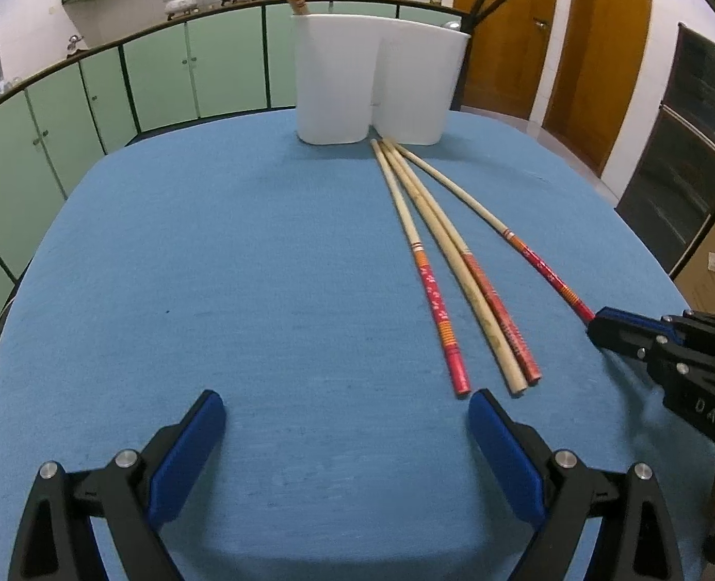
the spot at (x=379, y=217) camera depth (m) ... 0.201
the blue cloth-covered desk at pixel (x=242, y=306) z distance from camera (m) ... 0.150
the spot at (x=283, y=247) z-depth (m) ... 0.178
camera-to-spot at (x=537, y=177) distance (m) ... 0.272
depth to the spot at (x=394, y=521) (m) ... 0.091
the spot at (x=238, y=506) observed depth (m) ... 0.090
